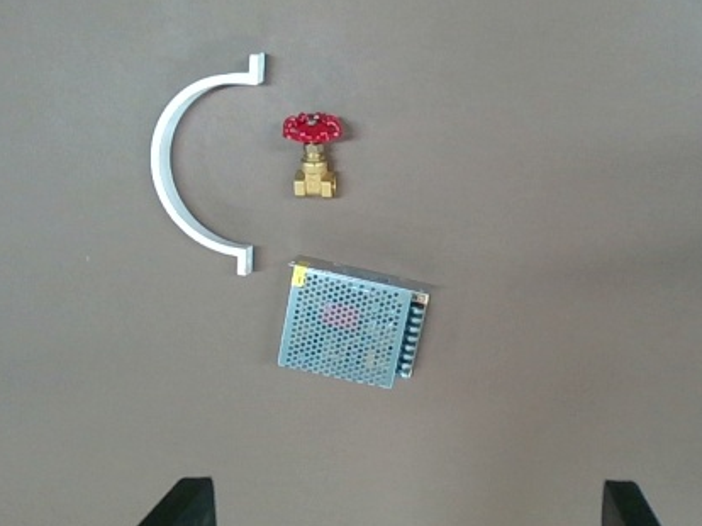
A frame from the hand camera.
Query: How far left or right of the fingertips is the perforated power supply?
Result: 7.8 cm left.
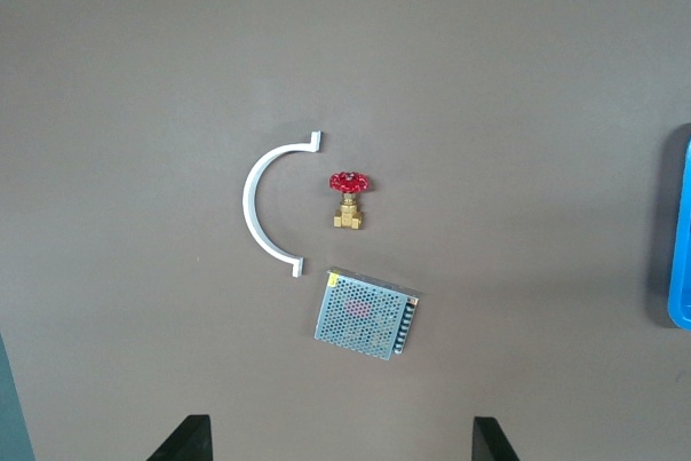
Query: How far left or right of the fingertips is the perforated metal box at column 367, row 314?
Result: 0.7 cm right.
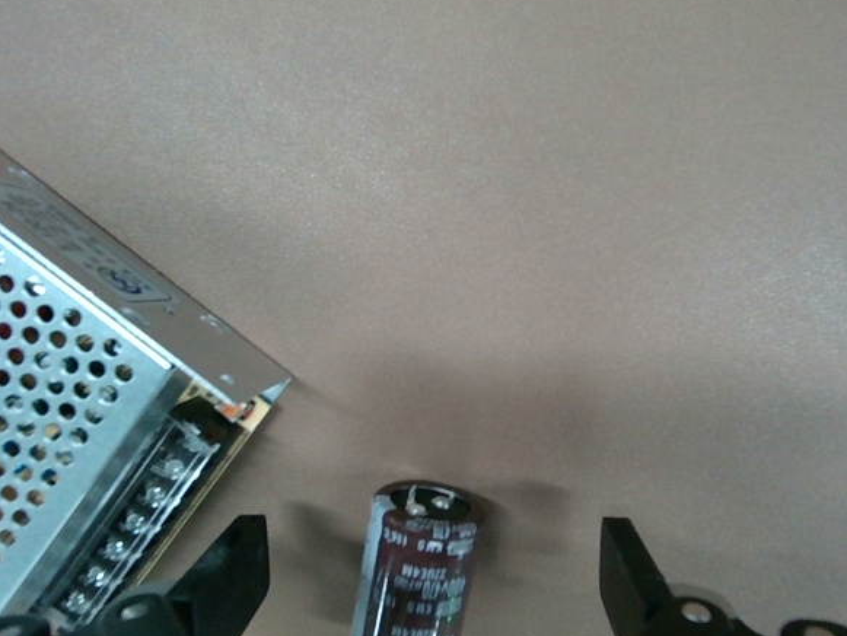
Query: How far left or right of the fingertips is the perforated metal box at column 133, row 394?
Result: 6.3 cm left.
